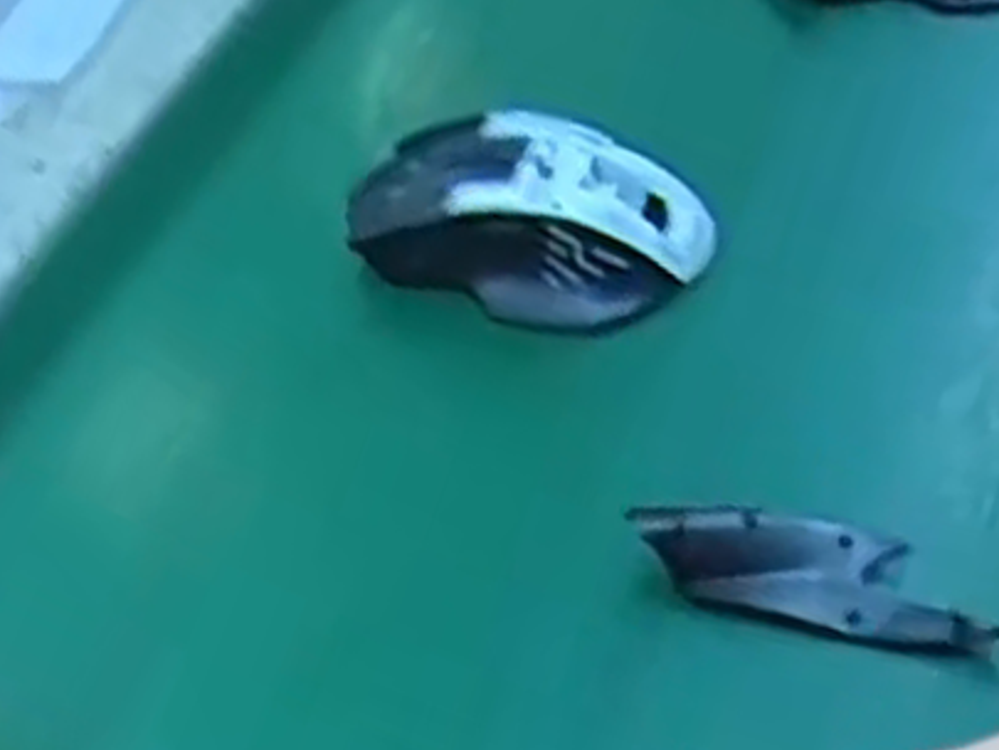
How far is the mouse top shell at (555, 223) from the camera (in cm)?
56.8
